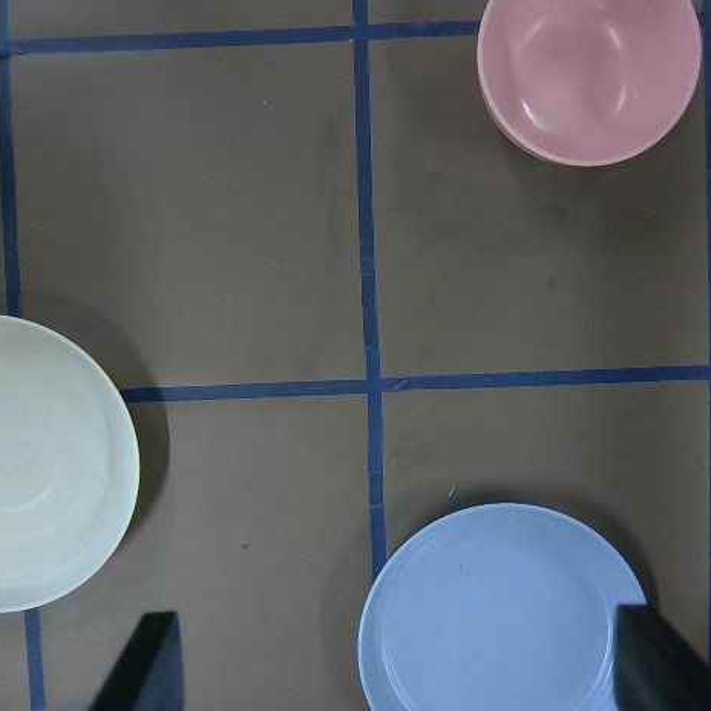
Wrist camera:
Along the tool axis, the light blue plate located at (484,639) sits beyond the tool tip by 12.9 in.
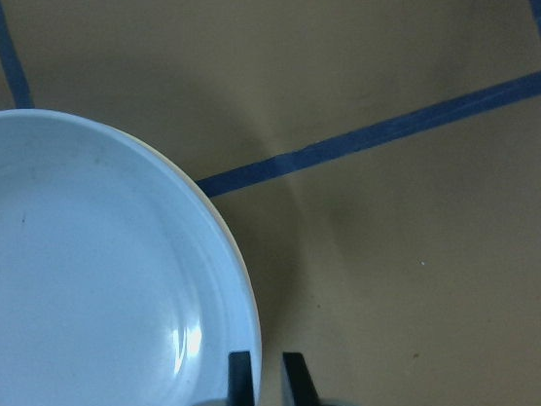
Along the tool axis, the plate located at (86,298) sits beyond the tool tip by 2.4 in.
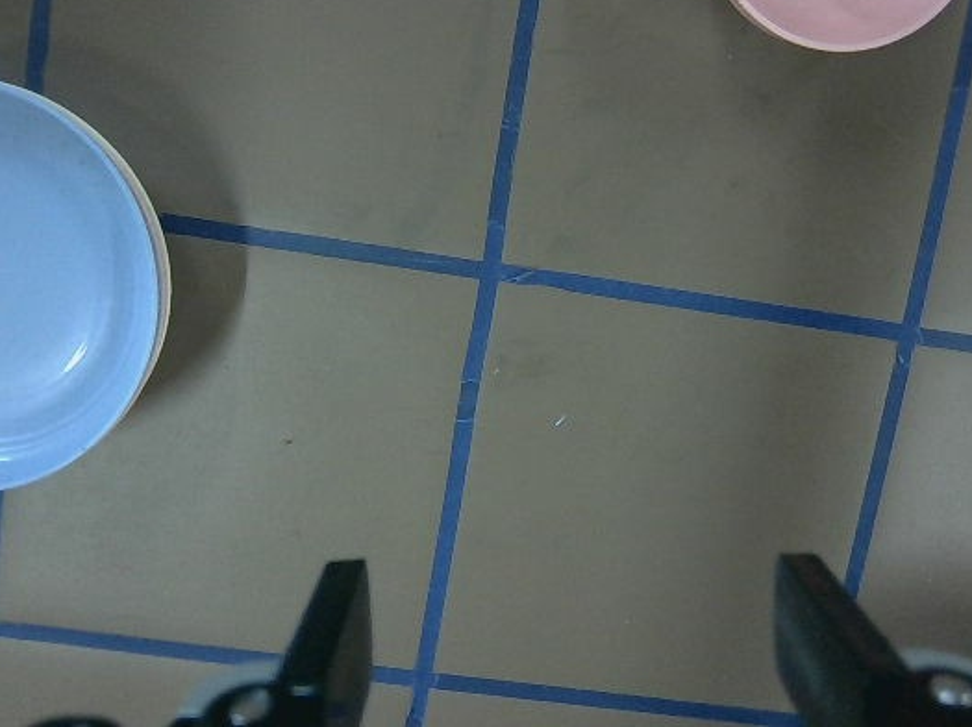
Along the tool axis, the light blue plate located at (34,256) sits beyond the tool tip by 11.3 in.
